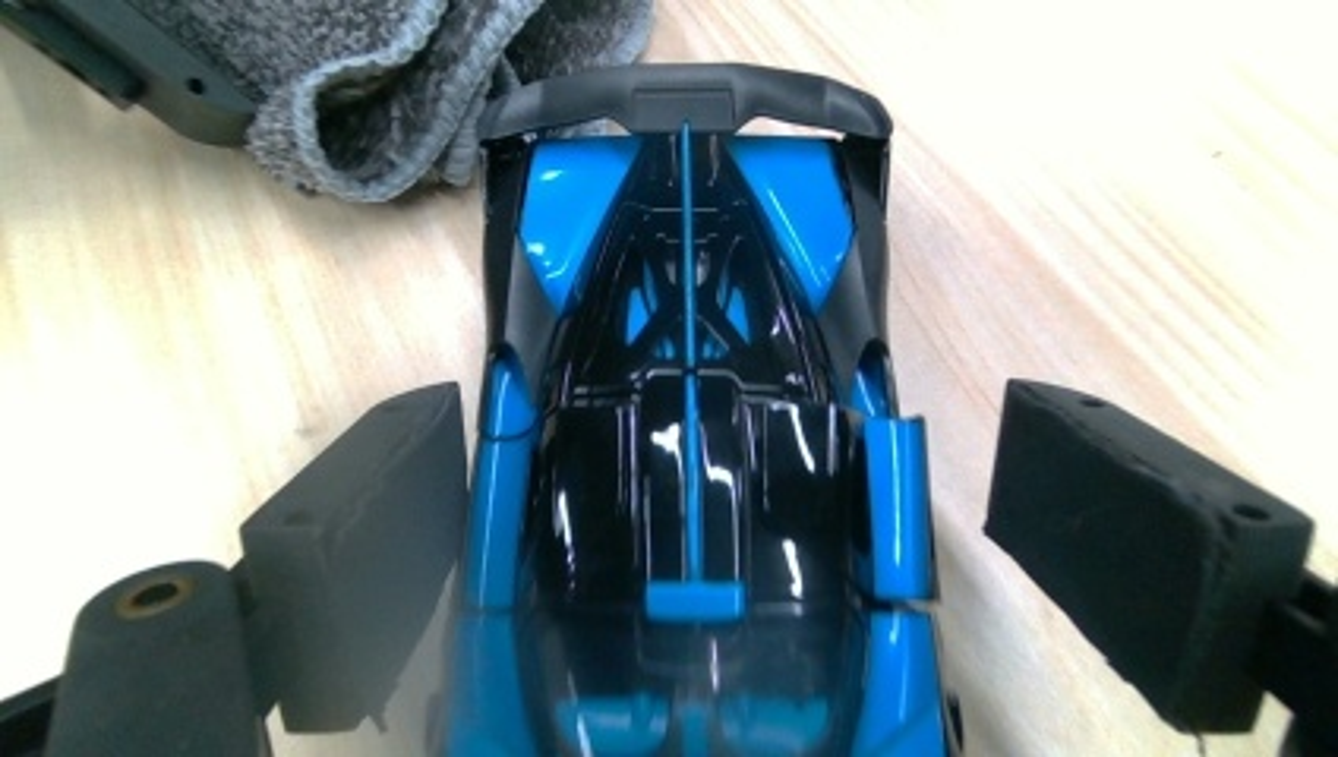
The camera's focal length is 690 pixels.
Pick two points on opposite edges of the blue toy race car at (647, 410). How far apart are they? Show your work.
Physical size ~ 5.2 cm
Endpoints: (481, 410), (894, 410)
Size in the image = 894 - 481 = 413 px
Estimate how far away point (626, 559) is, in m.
0.076
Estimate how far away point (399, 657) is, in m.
0.072
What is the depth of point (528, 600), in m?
0.078
